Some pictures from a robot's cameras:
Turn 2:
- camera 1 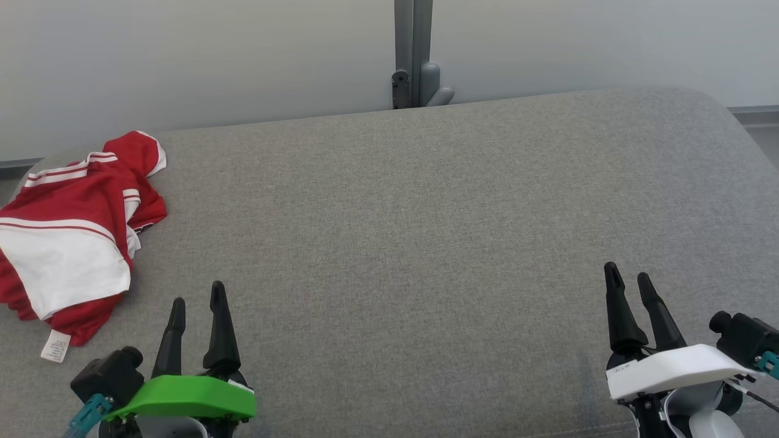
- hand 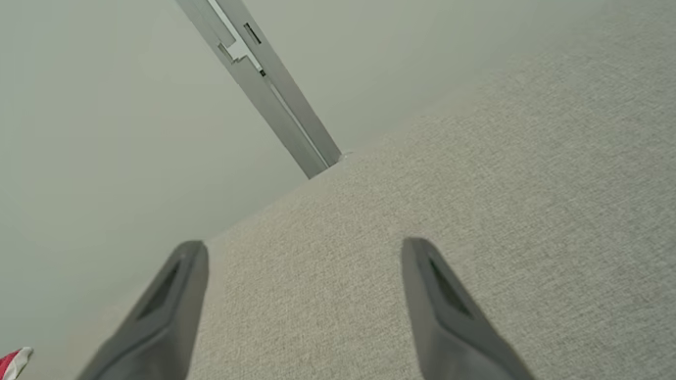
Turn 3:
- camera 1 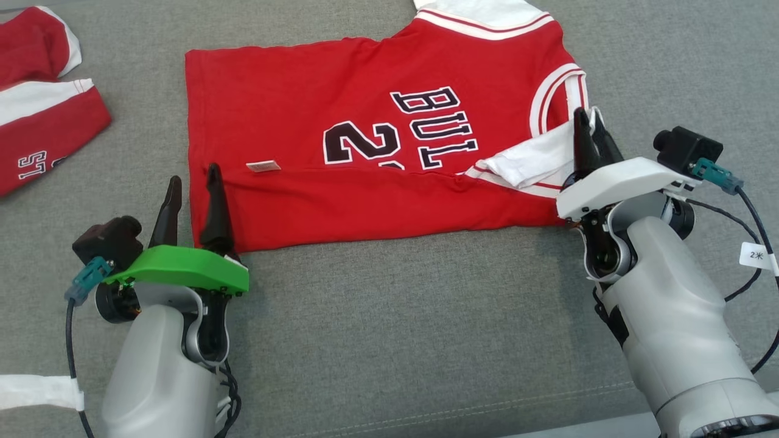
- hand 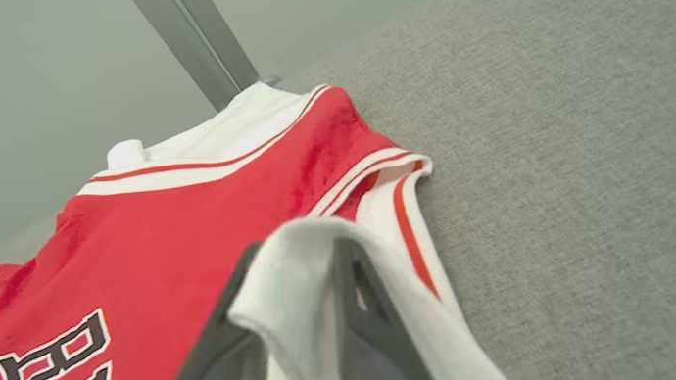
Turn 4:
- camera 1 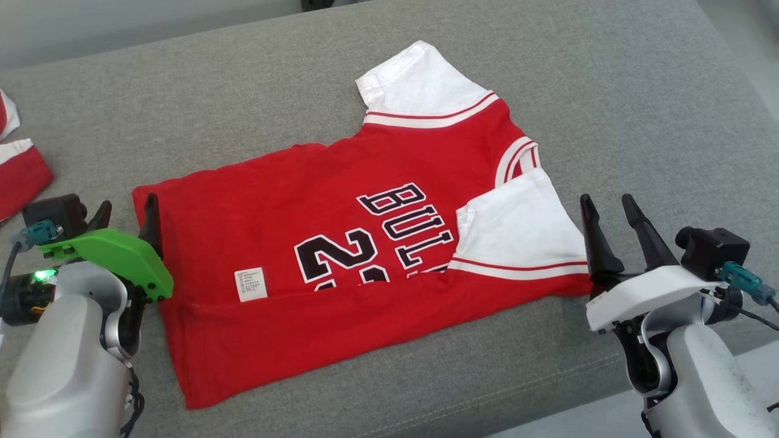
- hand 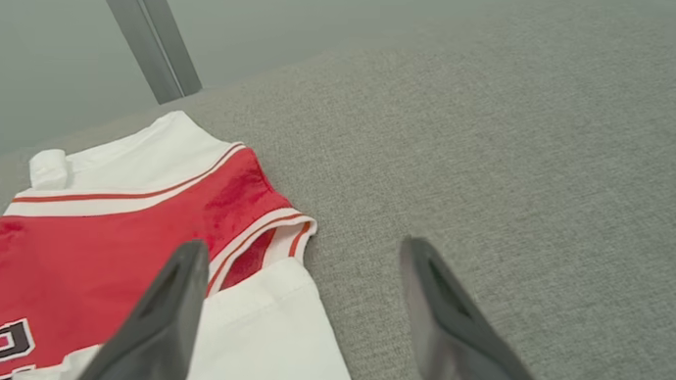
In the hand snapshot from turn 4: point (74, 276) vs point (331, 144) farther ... point (331, 144)
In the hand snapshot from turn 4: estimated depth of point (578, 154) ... 259 millimeters
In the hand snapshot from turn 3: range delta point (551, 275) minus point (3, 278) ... -109 millimeters
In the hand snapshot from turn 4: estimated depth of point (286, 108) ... 347 millimeters
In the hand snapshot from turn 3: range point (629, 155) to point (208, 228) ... 153 millimeters
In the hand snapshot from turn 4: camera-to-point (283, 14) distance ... 646 millimeters
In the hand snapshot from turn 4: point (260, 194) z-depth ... 248 millimeters
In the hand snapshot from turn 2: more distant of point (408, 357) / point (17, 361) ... point (17, 361)
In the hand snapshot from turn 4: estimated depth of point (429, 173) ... 262 millimeters
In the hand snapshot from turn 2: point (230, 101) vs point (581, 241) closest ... point (581, 241)
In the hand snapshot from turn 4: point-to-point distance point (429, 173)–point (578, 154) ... 74 millimeters
